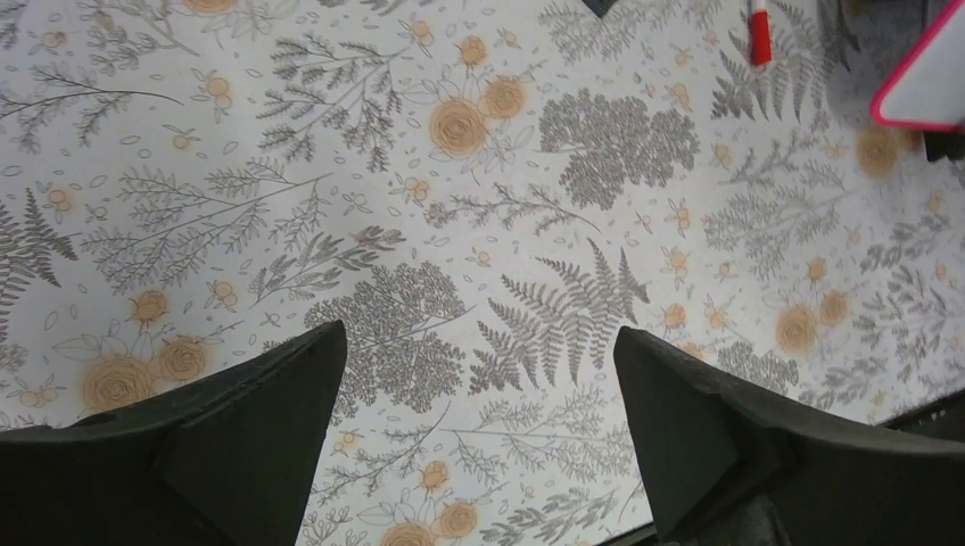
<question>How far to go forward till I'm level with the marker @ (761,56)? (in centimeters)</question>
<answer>30.2 centimeters</answer>
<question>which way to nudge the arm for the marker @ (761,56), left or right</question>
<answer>Right</answer>
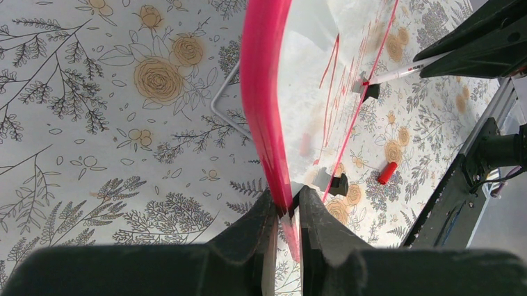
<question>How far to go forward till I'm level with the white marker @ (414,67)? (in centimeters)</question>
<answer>16.8 centimeters</answer>
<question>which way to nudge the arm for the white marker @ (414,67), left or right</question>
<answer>Right</answer>
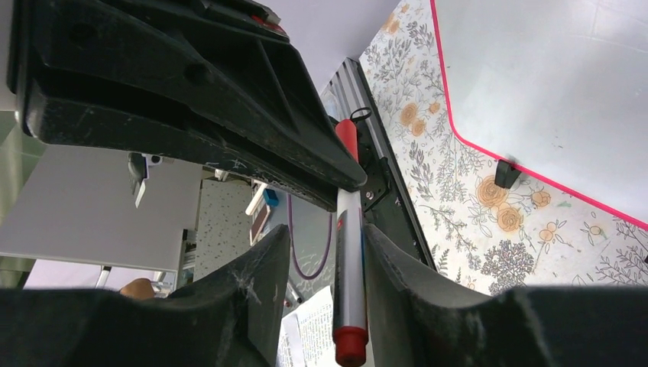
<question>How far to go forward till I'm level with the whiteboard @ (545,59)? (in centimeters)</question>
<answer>16.6 centimeters</answer>
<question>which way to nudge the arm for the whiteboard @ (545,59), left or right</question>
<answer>Right</answer>
